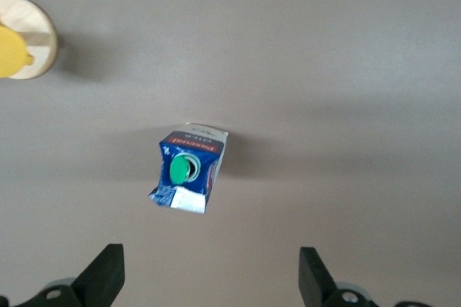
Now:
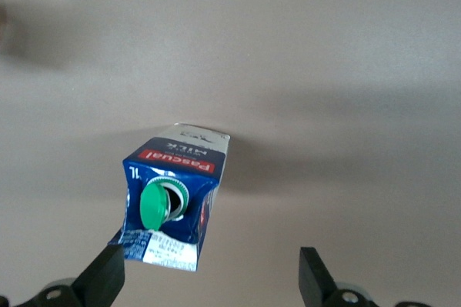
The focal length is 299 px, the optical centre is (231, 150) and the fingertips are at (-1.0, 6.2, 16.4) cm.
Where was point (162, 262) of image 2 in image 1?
[182, 207]
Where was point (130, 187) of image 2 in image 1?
[164, 159]
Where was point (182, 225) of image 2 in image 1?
[196, 183]
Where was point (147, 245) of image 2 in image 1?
[173, 196]
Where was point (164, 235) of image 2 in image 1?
[185, 189]
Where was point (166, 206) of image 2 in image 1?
[187, 169]
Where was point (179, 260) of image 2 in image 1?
[194, 206]
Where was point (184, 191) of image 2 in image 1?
[197, 162]
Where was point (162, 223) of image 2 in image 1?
[184, 181]
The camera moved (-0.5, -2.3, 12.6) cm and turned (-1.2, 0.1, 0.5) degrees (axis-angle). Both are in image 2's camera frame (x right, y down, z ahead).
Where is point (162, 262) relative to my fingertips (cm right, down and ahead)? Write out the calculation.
In image 1: (182, 207)
Lens distortion: small
Corrected for the turn = (182, 207) rotated by (1.2, -0.1, -0.5) degrees = (182, 201)
Shift in y = 201 - 262 = -61 px
Pixels from centre = 201 - 150 = 51 px
Depth = (focal length * move down - pixels from centre * move ahead) / shift = (299 * (-2.3) - 51 * 12.6) / (-61) = (-687.7 - 642.6) / (-61) = -1330.3 / (-61) = 21.8 cm
Right of the camera ~ -5.1 cm
Down from the camera ~ 8.3 cm
From the fingertips = (right, down, depth) - fingertips = (-5.1, 8.3, 21.8) - (-1.0, 6.2, 16.4) = (-4.1, 2.1, 5.4) cm
Between the fingers? no
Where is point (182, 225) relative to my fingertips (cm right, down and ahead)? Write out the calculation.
In image 1: (196, 183)
Lens distortion: small
Corrected for the turn = (196, 183) rotated by (1.2, -0.1, -0.5) degrees = (196, 177)
Shift in y = 177 - 225 = -48 px
Pixels from centre = 177 - 150 = 27 px
Depth = (focal length * move down - pixels from centre * move ahead) / shift = (299 * (-2.3) - 27 * 12.6) / (-48) = (-687.7 - 340.2) / (-48) = -1027.9 / (-48) = 21.4 cm
Right of the camera = (x - centre x) * depth / focal length = (182 - 231) * 21.4 / 299 = -3.5 cm
Down from the camera = (y - centre y) * depth / focal length = (225 - 150) * 21.4 / 299 = 5.4 cm
From the fingertips = (right, down, depth) - fingertips = (-3.5, 5.4, 21.4) - (-1.0, 6.2, 16.4) = (-2.5, -0.8, 5.0) cm
Between the fingers? no
